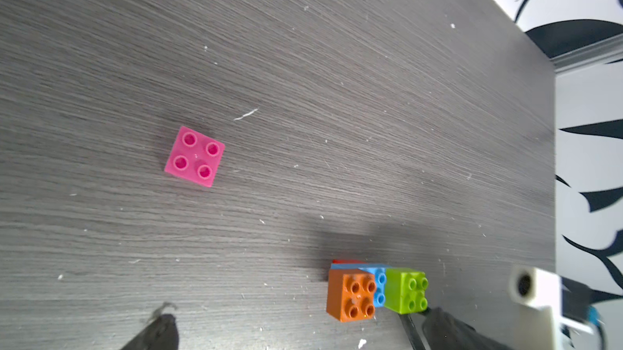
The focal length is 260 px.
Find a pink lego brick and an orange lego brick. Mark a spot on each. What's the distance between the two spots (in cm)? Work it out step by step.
Pink lego brick: pixel (196, 153), depth ≈ 18.5 cm
Orange lego brick: pixel (351, 291), depth ≈ 20.1 cm
Offset in the image plane ≈ 14.8 cm
Depth offset = 20.1 - 18.5 = 1.6 cm
Straight-line distance = sqrt(offset in the image plane^2 + depth offset^2) = sqrt(14.8^2 + 1.6^2) = 14.9 cm
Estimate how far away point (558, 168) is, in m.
0.61
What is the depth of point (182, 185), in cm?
19.7
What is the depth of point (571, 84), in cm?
61.5
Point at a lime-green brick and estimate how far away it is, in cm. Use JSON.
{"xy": [406, 284], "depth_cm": 23.2}
